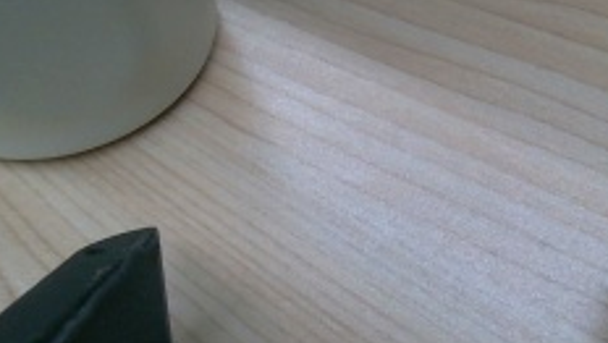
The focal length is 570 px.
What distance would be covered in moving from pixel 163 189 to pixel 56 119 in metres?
0.023

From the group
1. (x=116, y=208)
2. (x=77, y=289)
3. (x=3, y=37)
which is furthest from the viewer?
(x=116, y=208)

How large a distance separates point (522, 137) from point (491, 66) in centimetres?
2.0

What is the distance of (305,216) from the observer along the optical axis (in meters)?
0.112

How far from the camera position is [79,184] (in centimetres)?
12.0

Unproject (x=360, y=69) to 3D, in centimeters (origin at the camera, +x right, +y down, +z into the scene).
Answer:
(1.3, -2.3, 13.0)

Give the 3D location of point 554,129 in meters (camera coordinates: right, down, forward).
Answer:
(0.053, -0.009, 0.117)

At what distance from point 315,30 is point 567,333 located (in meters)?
0.087

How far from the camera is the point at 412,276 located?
0.103 metres

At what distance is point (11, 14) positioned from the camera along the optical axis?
0.295 feet

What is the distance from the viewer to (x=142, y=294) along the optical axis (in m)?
0.078

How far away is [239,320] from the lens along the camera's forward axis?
0.335 ft

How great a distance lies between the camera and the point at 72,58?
101mm

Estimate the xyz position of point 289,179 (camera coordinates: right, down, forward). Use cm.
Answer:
(-0.3, 0.2, 11.7)

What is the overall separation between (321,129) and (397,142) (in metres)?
0.016

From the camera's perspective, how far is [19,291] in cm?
10.8

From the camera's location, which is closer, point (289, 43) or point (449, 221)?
point (449, 221)

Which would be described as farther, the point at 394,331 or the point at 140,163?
the point at 140,163

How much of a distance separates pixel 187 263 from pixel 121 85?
0.036m

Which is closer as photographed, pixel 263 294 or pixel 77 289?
pixel 77 289

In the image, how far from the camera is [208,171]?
0.119m

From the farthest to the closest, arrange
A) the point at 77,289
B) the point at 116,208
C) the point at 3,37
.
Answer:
the point at 116,208 → the point at 3,37 → the point at 77,289
